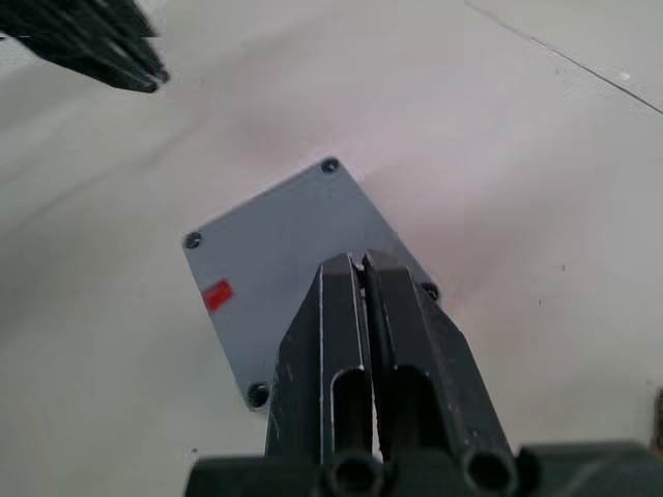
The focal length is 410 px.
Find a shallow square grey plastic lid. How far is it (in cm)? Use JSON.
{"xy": [267, 245], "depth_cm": 13.8}
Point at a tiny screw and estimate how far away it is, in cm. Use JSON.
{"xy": [192, 240], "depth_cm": 15.4}
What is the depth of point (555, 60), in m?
0.239
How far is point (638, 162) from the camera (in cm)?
19.4
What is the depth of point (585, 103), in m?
0.219
